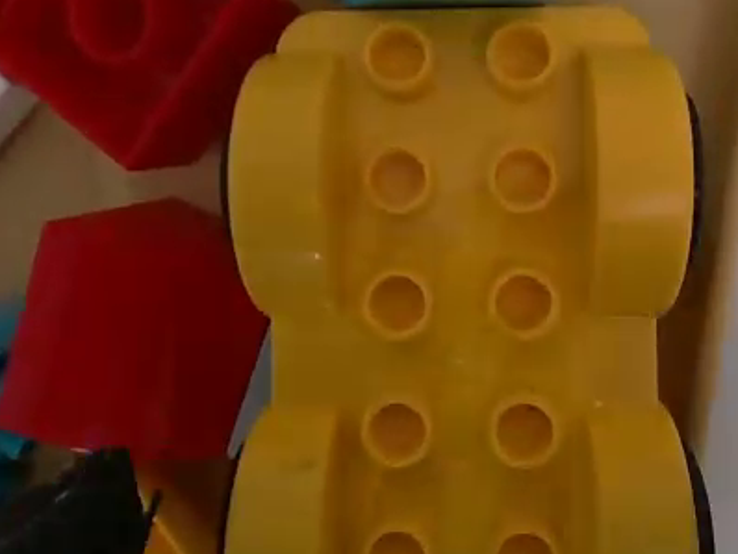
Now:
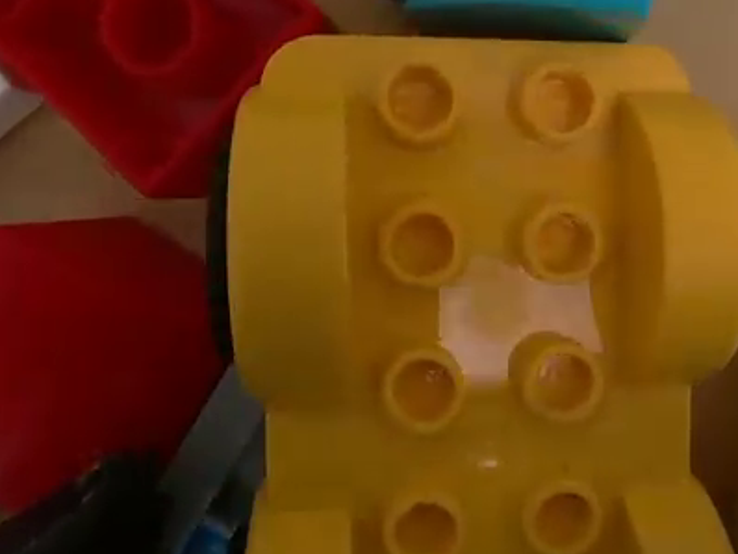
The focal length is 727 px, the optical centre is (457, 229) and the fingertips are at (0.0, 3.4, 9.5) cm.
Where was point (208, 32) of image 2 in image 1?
[161, 19]
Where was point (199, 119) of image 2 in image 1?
[162, 96]
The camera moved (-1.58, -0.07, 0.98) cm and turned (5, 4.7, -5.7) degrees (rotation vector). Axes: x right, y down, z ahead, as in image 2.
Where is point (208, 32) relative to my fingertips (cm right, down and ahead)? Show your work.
In image 1: (161, 19)
Lens distortion: small
With the camera's turn undone = (161, 19) rotated by (-5, -4.7, 5.7) degrees = (117, 48)
Shift in x = 117 − 208 = -91 px
Pixels from centre = 117 − 457 = -340 px
Depth = (focal length × move right − pixels from centre × move ahead) ÷ shift = (727 × (-1.58) − (-340) × 0.98) ÷ (-91) = (-1148.66 − (-333.2)) ÷ (-91) = -815.46 ÷ (-91) = 9.0 cm
Right of the camera = (x − centre x) × depth ÷ focal length = (208 − 457) × 9.0 ÷ 727 = -3.1 cm
Down from the camera = (y − centre y) × depth ÷ focal length = (32 − 229) × 9.0 ÷ 727 = -2.4 cm
Offset = (right, down, depth) − fingertips = (-3.1, -2.4, 9.0) − (0.0, 3.4, 9.5) = (-3.1, -5.8, -0.5) cm
Between the fingers? no
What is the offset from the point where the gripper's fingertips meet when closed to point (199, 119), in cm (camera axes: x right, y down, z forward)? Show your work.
In image 1: (162, 96)
Lens distortion: small
With the camera's turn undone = (162, 96) rotated by (-5, -4.7, 5.7) degrees = (107, 125)
Shift in x = 107 − 199 = -92 px
Pixels from centre = 107 − 457 = -350 px
Depth = (focal length × move right − pixels from centre × move ahead) ÷ shift = (727 × (-1.58) − (-350) × 0.98) ÷ (-92) = (-1148.66 − (-343)) ÷ (-92) = -805.66 ÷ (-92) = 8.8 cm
Right of the camera = (x − centre x) × depth ÷ focal length = (199 − 457) × 8.8 ÷ 727 = -3.1 cm
Down from the camera = (y − centre y) × depth ÷ focal length = (119 − 229) × 8.8 ÷ 727 = -1.3 cm
Offset = (right, down, depth) − fingertips = (-3.1, -1.3, 8.8) − (0.0, 3.4, 9.5) = (-3.1, -4.7, -0.7) cm
Between the fingers? no
